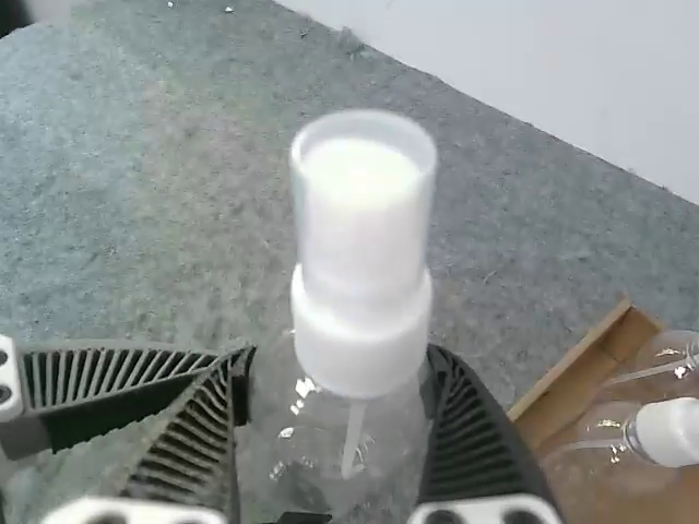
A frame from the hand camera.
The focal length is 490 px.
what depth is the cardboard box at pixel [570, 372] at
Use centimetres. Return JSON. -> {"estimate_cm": 35.9}
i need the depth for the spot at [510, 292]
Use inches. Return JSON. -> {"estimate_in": 16.0}
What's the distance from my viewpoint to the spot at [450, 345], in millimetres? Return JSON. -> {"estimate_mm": 374}
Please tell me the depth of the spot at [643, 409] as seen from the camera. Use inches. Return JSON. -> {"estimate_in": 8.4}
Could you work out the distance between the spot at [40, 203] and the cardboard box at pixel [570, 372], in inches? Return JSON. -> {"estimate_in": 17.9}
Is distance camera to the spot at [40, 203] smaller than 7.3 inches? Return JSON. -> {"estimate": false}
